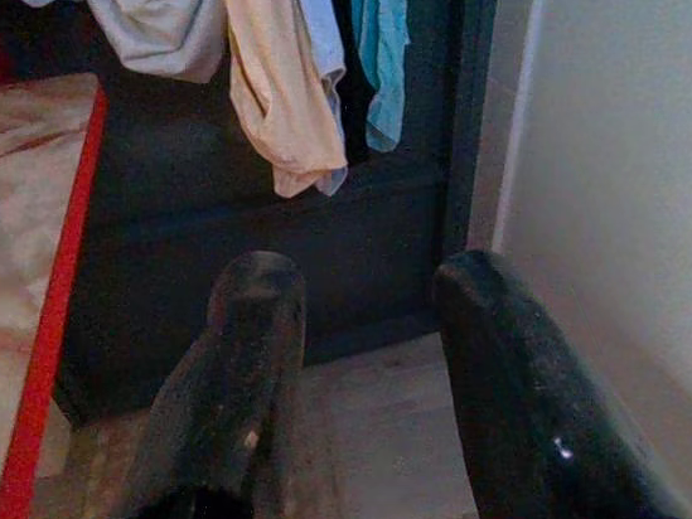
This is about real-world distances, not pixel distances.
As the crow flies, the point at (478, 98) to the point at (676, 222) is 14.2 inches.
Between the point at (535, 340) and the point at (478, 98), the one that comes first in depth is the point at (535, 340).
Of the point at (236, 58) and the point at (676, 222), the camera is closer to the point at (236, 58).
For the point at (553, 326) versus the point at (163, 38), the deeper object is the point at (163, 38).
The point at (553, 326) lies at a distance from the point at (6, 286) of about 9.7 inches.
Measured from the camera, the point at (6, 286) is 9.1 inches away.
